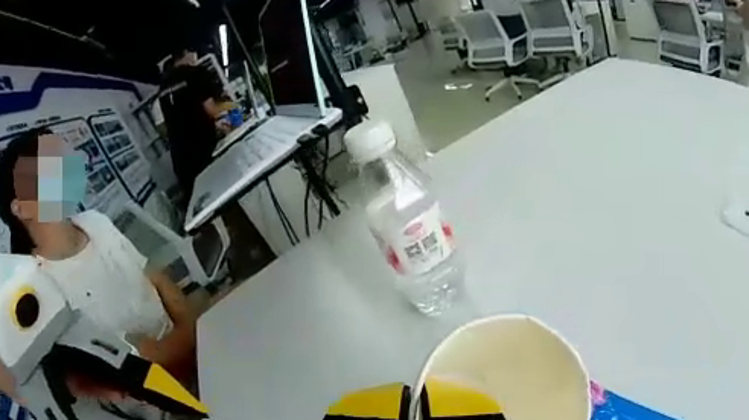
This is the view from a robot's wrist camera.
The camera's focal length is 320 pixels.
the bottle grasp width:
0.05 m
